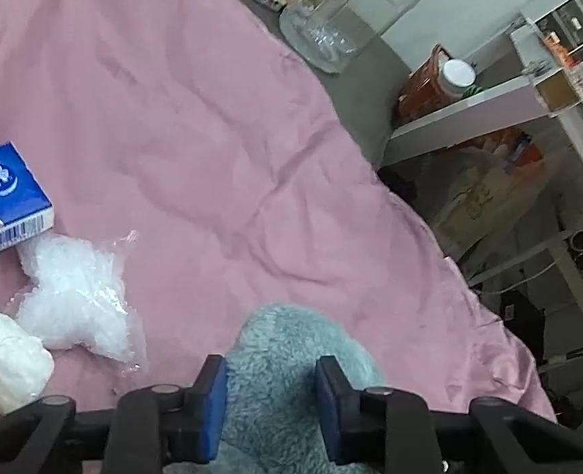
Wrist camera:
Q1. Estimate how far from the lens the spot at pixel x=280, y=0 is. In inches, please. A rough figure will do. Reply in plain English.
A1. Seen from the camera, the spot at pixel x=280, y=0 lies at a depth of 24 in.

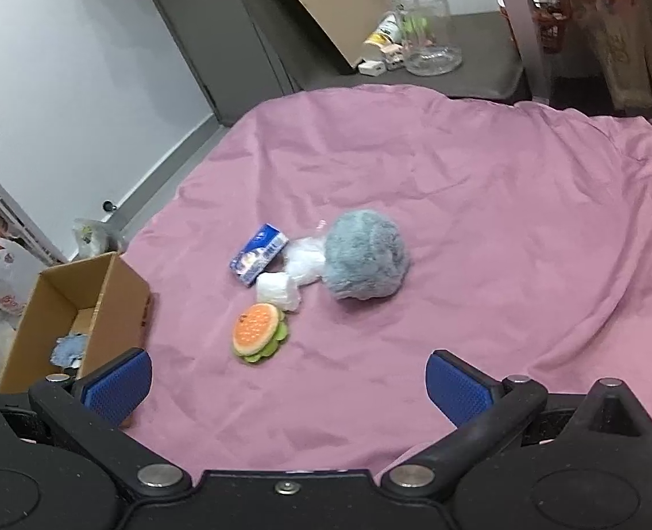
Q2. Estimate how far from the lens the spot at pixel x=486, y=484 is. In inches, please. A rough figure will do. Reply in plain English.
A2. Seen from the camera, the spot at pixel x=486, y=484 lies at a depth of 2 in.

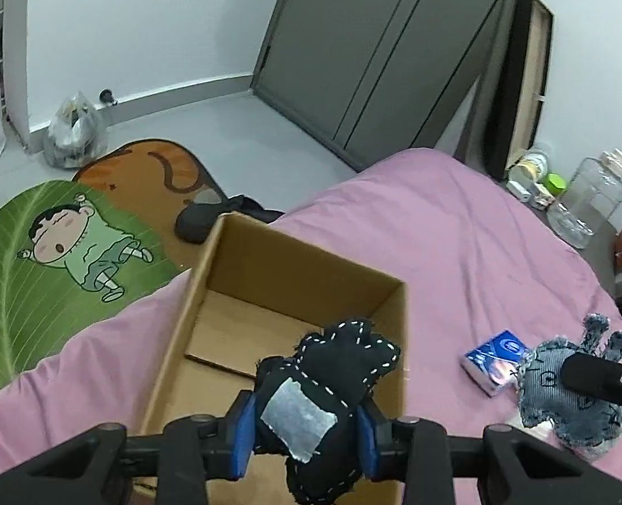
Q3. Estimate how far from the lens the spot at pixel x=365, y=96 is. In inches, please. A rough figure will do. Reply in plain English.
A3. Seen from the camera, the spot at pixel x=365, y=96 lies at a depth of 52 in.

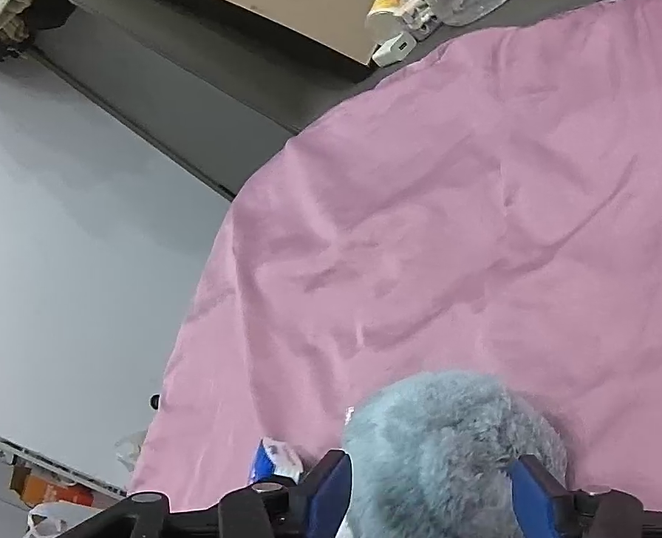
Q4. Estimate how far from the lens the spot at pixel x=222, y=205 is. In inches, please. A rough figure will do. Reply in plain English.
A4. Seen from the camera, the spot at pixel x=222, y=205 lies at a depth of 66 in.

